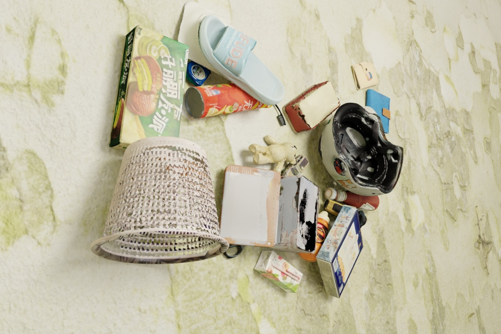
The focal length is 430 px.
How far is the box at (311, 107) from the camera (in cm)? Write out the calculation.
Edge pixels: (288, 123), (335, 91)
True span across the view ≈ 15.6 cm
Span in pixels = √((335 - 288)² + (123 - 91)²) = 57 px
Depth = focal length × true span / span in pixels = 430 × 15.6 / 57 = 117.7 cm
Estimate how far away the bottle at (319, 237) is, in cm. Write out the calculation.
Edge pixels: (327, 212), (304, 260)
True span across the view ≈ 14.0 cm
Span in pixels = √((327 - 304)² + (260 - 212)²) = 53 px
Depth = focal length × true span / span in pixels = 430 × 14.0 / 53 = 113.6 cm
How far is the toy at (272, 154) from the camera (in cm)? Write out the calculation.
Edge pixels: (249, 145), (295, 162)
True span across the view ≈ 12.1 cm
Span in pixels = √((295 - 249)² + (162 - 145)²) = 49 px
Depth = focal length × true span / span in pixels = 430 × 12.1 / 49 = 106.2 cm
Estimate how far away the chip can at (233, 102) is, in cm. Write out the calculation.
Edge pixels: (187, 113), (269, 105)
True span across the view ≈ 18.9 cm
Span in pixels = √((269 - 187)² + (113 - 105)²) = 82 px
Depth = focal length × true span / span in pixels = 430 × 18.9 / 82 = 99.1 cm
